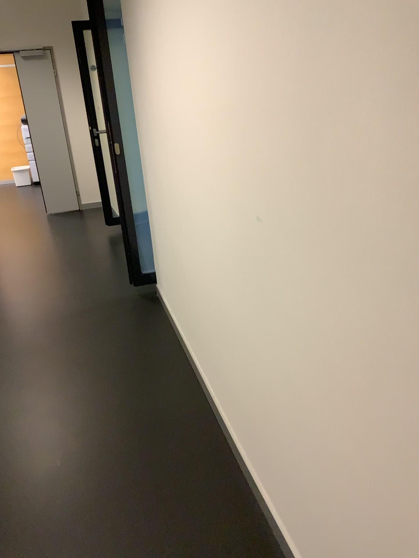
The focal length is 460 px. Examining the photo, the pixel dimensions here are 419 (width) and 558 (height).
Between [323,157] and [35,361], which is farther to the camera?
[35,361]

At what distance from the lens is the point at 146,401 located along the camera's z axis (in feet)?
7.40

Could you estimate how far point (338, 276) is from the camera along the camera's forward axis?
2.95 ft

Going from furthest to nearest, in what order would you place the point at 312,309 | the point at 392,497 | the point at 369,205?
1. the point at 312,309
2. the point at 392,497
3. the point at 369,205

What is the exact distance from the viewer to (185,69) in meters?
1.67

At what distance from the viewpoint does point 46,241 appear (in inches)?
196

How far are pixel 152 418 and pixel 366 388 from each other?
4.77 ft

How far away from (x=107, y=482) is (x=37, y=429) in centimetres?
52

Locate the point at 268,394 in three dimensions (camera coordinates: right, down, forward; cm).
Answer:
(18, 37, 142)

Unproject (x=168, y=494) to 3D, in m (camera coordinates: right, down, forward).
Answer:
(-0.15, 0.82, 1.72)

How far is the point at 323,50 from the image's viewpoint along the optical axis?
815 mm

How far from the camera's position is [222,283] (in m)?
1.69

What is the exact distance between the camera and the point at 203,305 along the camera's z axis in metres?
2.03

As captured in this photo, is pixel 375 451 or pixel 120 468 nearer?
pixel 375 451

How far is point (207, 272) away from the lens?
1.88 m

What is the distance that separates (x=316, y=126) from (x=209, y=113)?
0.68 m

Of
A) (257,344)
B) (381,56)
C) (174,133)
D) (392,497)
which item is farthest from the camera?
(174,133)

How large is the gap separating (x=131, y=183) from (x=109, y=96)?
567 mm

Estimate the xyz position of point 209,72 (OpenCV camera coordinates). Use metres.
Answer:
(0.00, -0.61, 1.41)

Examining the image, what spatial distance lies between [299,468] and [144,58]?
6.61ft

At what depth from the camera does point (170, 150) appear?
216cm

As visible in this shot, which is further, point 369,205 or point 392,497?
point 392,497

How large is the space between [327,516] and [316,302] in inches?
21.9
